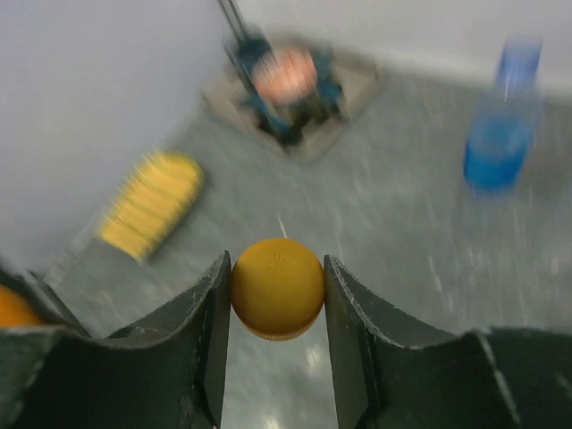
is the bottle at 505,122 more right than the gripper fingers
(yes/no)
Yes
is the blue cap more right than the gripper fingers
(yes/no)
Yes
With 350 mm more along my pointing direction, would I still be short of the bottle at 505,122? (yes/no)
No
